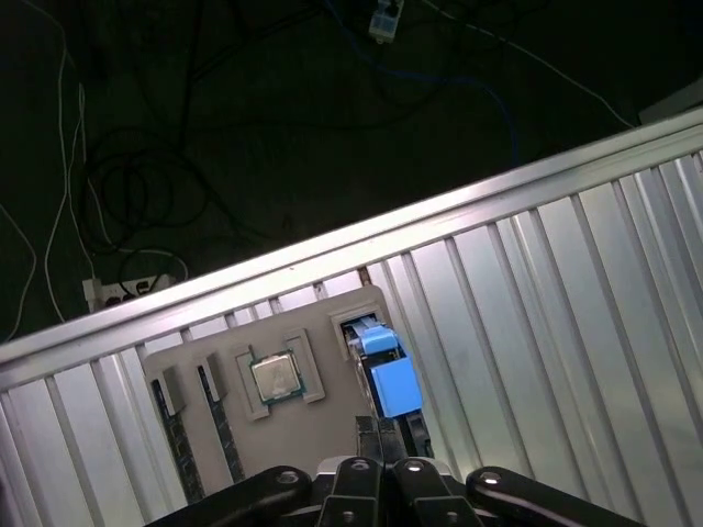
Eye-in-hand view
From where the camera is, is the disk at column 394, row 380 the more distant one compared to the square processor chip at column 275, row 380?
no
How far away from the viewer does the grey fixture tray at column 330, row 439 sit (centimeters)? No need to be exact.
~36 cm
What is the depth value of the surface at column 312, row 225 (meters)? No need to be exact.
~1.20 m
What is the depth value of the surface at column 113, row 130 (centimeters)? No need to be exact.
~119 cm
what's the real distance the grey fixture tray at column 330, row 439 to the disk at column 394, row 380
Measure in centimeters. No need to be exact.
~17 cm
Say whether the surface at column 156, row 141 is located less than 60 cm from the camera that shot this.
no
